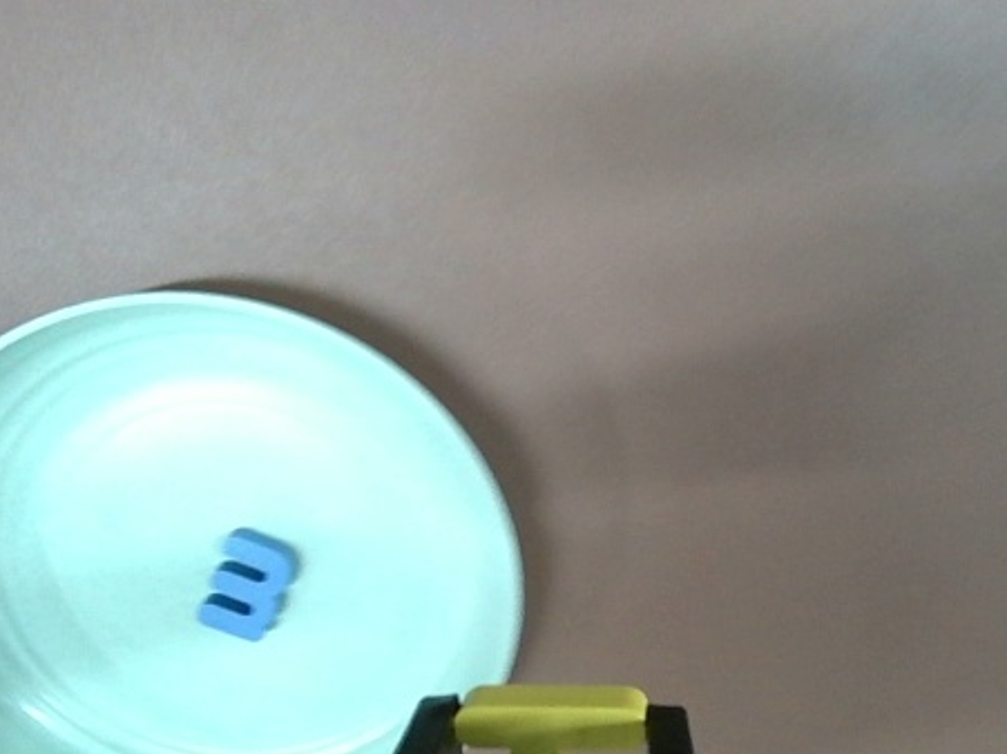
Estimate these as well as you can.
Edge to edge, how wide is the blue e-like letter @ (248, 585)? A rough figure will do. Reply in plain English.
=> I'd estimate 24 millimeters.
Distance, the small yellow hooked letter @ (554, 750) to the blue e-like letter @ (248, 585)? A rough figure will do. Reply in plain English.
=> Approximately 184 millimeters.
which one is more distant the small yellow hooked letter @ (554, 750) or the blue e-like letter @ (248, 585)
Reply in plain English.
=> The blue e-like letter is the more distant one.
